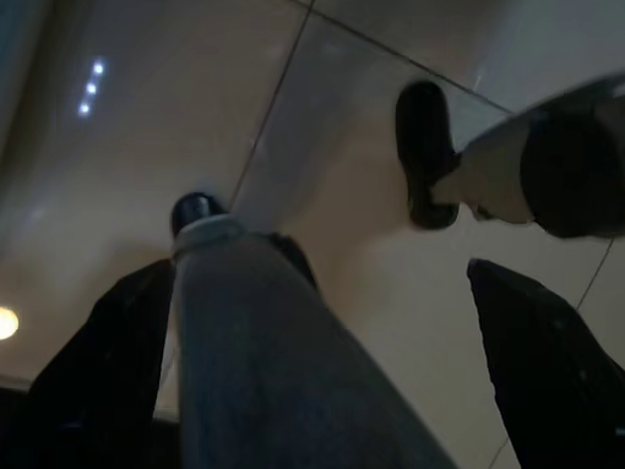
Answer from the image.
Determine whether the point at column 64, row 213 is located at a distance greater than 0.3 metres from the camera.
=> Yep
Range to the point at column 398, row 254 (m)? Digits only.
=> 0.677
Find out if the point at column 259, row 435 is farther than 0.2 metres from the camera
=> Nope
